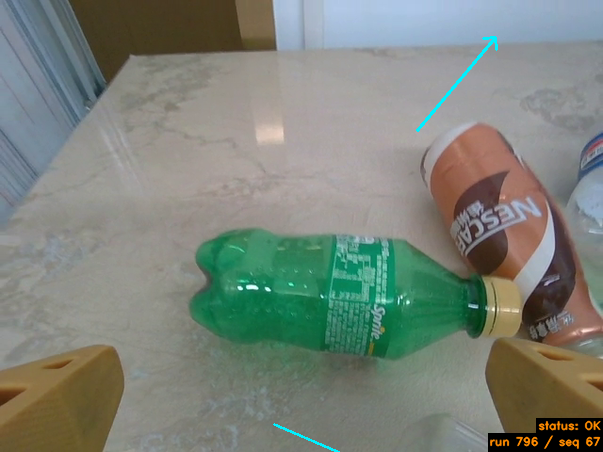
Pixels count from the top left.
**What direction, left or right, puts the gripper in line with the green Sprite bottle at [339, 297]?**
right

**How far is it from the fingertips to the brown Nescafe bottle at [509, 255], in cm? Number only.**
15.0

